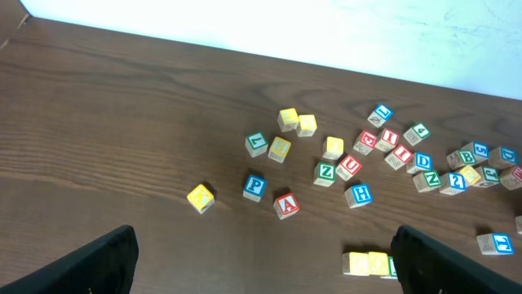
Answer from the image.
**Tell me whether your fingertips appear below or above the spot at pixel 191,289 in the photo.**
Above

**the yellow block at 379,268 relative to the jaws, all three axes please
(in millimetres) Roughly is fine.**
right by 173, down by 260, forward by 201

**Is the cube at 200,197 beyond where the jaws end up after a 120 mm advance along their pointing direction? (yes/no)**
Yes

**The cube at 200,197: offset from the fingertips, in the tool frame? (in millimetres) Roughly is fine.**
left by 96, down by 176, forward by 261

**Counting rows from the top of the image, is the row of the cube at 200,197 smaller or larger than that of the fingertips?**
Smaller

